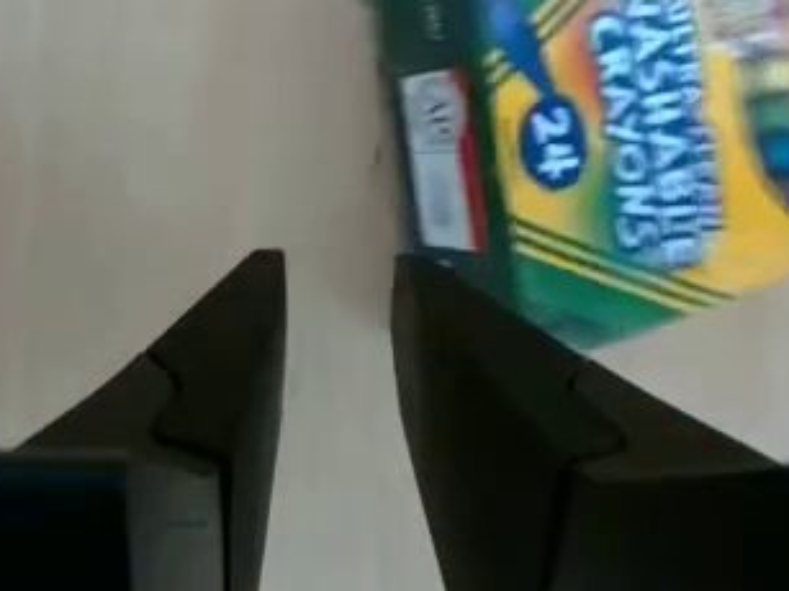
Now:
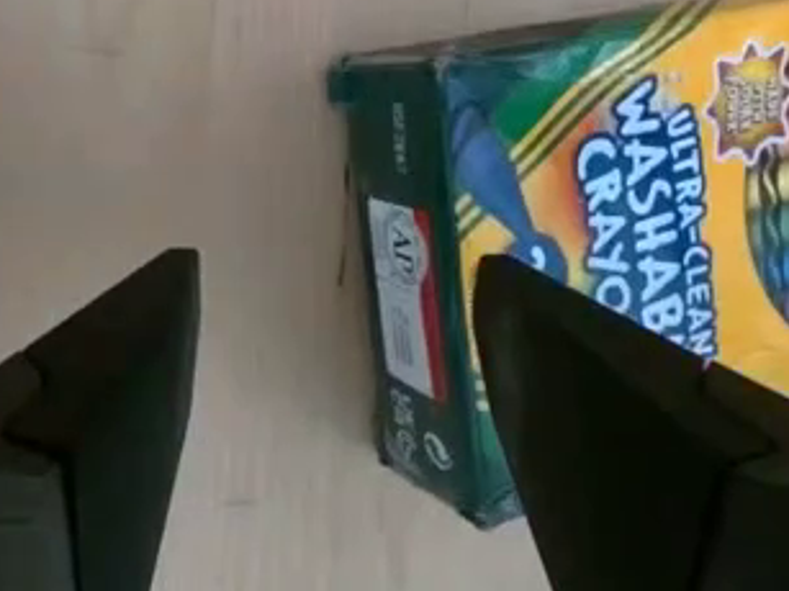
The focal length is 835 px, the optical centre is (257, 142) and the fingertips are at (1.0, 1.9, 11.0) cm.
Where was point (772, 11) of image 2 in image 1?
out of view
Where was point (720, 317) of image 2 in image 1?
[727, 193]
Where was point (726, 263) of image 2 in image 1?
[726, 144]
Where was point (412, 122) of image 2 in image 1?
out of view
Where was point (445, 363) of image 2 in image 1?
[486, 209]
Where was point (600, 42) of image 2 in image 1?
out of view
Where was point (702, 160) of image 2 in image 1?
[700, 47]
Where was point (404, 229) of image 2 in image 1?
[440, 92]
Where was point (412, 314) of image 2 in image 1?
[450, 173]
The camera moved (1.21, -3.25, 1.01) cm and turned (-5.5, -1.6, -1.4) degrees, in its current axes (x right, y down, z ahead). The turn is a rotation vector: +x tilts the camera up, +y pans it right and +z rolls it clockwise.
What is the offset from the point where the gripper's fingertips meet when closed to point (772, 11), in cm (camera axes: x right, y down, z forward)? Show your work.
Match in image 1: out of view, so can't triangulate
Depth ≈ 13.9 cm
Right of the camera = (x - centre x) * depth / focal length = (772 - 257) * 13.9 / 835 = 8.6 cm
Down from the camera = (y - centre y) * depth / focal length = (11 - 142) * 13.9 / 835 = -2.2 cm
Offset = (right, down, depth) - fingertips = (8.6, -2.2, 13.9) - (1.0, 1.9, 11.0) = (7.6, -4.1, 2.9) cm
Would closing now pinch that exact spot? no
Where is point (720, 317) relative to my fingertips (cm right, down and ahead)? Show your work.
Match in image 1: (727, 193)
Lens distortion: small
Corrected for the turn = (727, 193) rotated by (5.5, 1.6, 1.4) degrees = (757, 125)
Shift in y = 125 - 317 = -192 px
Pixels from centre = 125 - 142 = -17 px
Depth = (focal length * move down - pixels from centre * move ahead) / shift = (835 * (-3.25) - (-17) * 1.01) / (-192) = (-2713.75 - (-17.17)) / (-192) = -2696.58 / (-192) = 14.0 cm
Right of the camera ≈ 7.9 cm
Down from the camera ≈ 3.0 cm
Offset = (right, down, depth) - fingertips = (7.9, 3.0, 14.0) - (1.0, 1.9, 11.0) = (6.9, 1.1, 3.0) cm
Would closing now pinch that exact spot? no
